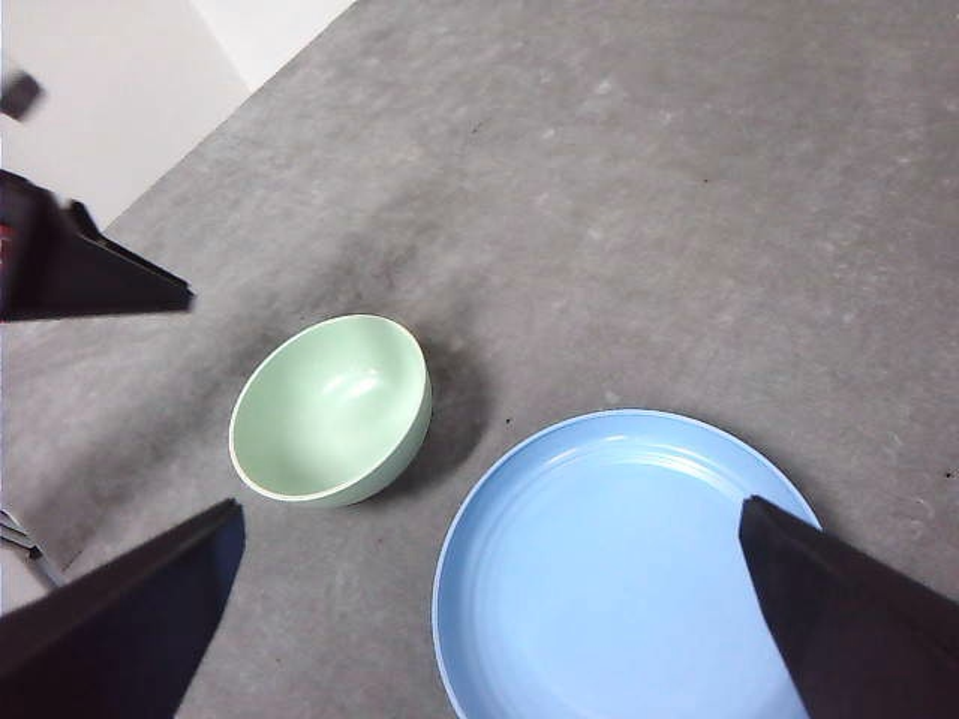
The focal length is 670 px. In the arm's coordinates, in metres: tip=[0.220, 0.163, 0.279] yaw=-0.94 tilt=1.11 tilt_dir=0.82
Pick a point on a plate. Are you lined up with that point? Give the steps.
Plate: at (630, 575)
Going straight down, the gripper lands: below the image
Error right in the image ~ -0.011 m
Error up in the image ~ 0.088 m
Image right, in the arm's axes = (cos(yaw), sin(yaw)) = (cos(-0.94), sin(-0.94)) = (0.590, -0.808)
Image up, in the arm's axes = (-sin(yaw), cos(yaw)) = (0.808, 0.590)
Move = error right * image right + error up * image up = -0.011 * (0.590, -0.808) + 0.088 * (0.808, 0.590) = (0.065, 0.061) m
Target = tip + move = (0.220, 0.163) + (0.065, 0.061) = (0.285, 0.224) m
Distance to move = sqrt(0.065**2 + 0.061**2) = 0.089 m
Lined up (within 0.02 m)? 0.089 >= 0.02, so no
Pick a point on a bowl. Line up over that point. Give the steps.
Bowl: at (333, 409)
Going straight down, the gripper lands: below the image
Error right in the image ~ -0.203 m
Error up in the image ~ 0.226 m
Image right, in the arm's axes = (cos(yaw), sin(yaw)) = (cos(-0.94), sin(-0.94)) = (0.590, -0.808)
Image up, in the arm's axes = (-sin(yaw), cos(yaw)) = (0.808, 0.590)
Move = error right * image right + error up * image up = -0.203 * (0.590, -0.808) + 0.226 * (0.808, 0.590) = (0.063, 0.297) m
Target = tip + move = (0.220, 0.163) + (0.063, 0.297) = (0.283, 0.460) m
Distance to move = sqrt(0.063**2 + 0.297**2) = 0.304 m
Lined up before the move (within 0.02 m)? 0.304 >= 0.02, so no
